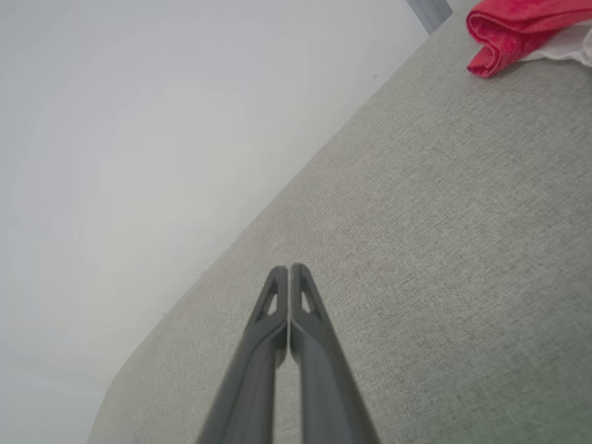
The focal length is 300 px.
larger camera distance the spot at <456, 180> or the spot at <487, 397> ... the spot at <456, 180>
the spot at <550, 144> → the spot at <589, 153> length ... 2.0 centimeters
the spot at <589, 153> depth value ... 15.2 centimeters
